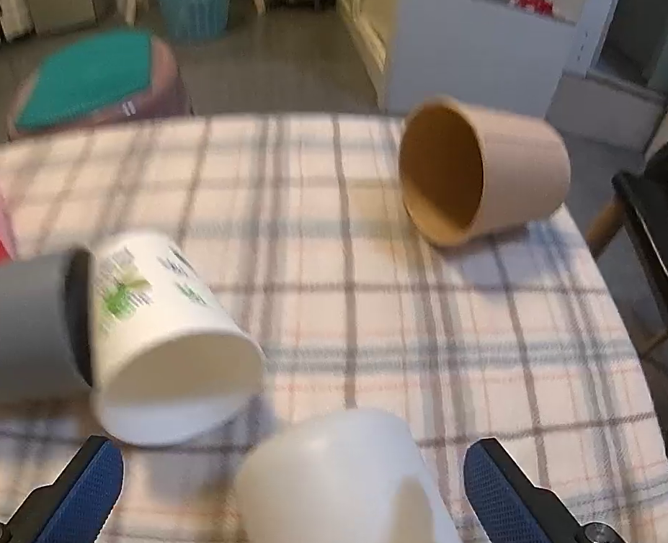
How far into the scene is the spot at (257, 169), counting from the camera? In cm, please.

Around 31.5 cm.

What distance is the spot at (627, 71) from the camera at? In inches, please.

Around 58.2 in.

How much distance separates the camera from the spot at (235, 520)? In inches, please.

Around 6.5 in.

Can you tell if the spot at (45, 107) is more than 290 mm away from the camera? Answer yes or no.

Yes.

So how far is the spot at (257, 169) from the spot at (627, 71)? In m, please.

Around 1.959 m.

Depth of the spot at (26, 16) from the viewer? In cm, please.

Around 180.5 cm.

